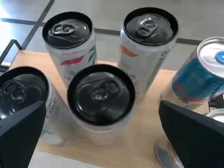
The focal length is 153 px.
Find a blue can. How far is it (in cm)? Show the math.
Pixel: (206, 76)
Opposite edges: (195, 49), (220, 93)
Span in the image = sqrt((220 - 195)^2 + (93 - 49)^2) = 51 px
Real span ≈ 5.5 cm
Distance from the camera = focal length * real span / span in the image = 153 * 5.5 / 51 = 16.5 cm
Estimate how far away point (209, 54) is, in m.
0.154
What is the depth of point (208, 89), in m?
0.161
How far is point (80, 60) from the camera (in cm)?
16.2
